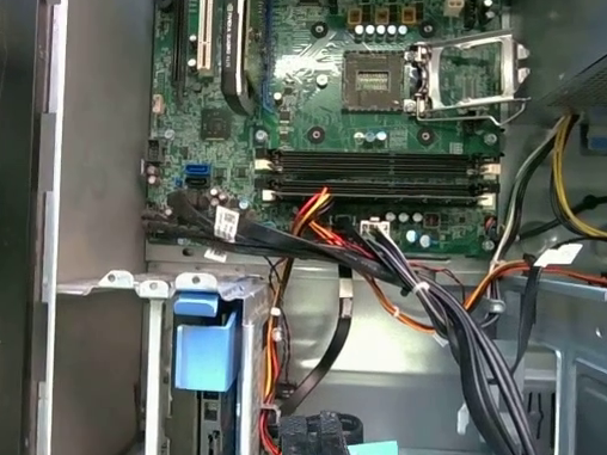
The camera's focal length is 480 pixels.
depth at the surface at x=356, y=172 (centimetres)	32.4
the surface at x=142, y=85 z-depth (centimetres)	32.7
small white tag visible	Yep.
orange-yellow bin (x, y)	Not in the image.
